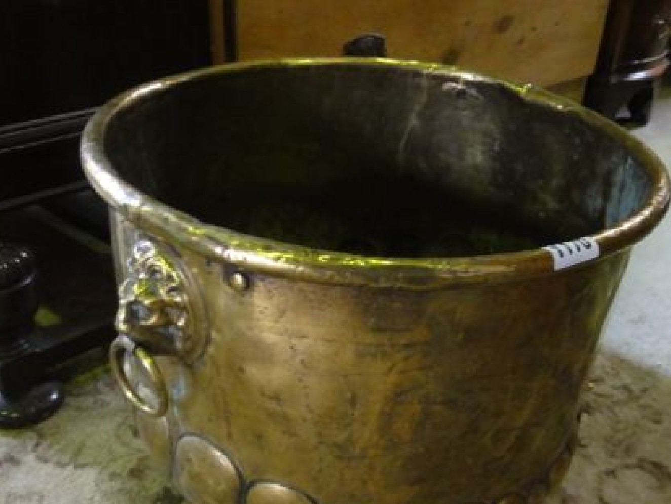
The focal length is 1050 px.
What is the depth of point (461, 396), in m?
0.707
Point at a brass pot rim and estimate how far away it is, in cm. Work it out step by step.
Pixel: (342, 261)
Edge pixels: (93, 186), (662, 215)
Apparent size = √((662 − 93)² + (215 − 186)²) = 570 px
True size ≈ 35.2 cm
Depth = focal length × true size / apparent size = 1050 × 35.2 / 570 = 64.8 cm
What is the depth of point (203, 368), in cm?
73.4
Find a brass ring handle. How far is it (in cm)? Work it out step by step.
Pixel: (150, 371)
Edge pixels: (116, 339), (161, 415)
Apparent size = √((161 − 116)² + (415 − 339)²) = 88 px
True size ≈ 6.5 cm
Depth = focal length × true size / apparent size = 1050 × 6.5 / 88 = 77.6 cm
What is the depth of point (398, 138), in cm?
100.7
